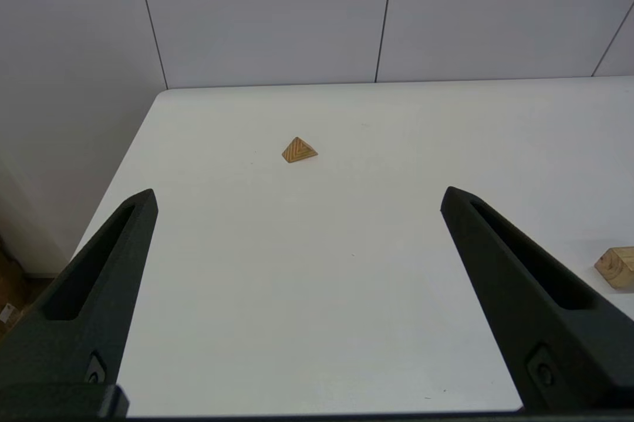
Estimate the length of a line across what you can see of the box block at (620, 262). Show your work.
Physical size: about 4.0 cm
Edges: (620, 247), (622, 288)
Size in the image = sqrt((622 - 620)^2 + (288 - 247)^2) = 41 px
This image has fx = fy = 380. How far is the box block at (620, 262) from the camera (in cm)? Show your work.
Distance from the camera = focal length * physical size / size in the image = 380 * 4.0 / 41 = 37.1 cm
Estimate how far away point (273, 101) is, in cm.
67.1
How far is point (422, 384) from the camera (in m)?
0.314
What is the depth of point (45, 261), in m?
1.142
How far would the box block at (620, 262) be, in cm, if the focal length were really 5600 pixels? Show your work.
Distance from the camera = focal length * physical size / size in the image = 5600 * 4.0 / 41 = 546.3 cm
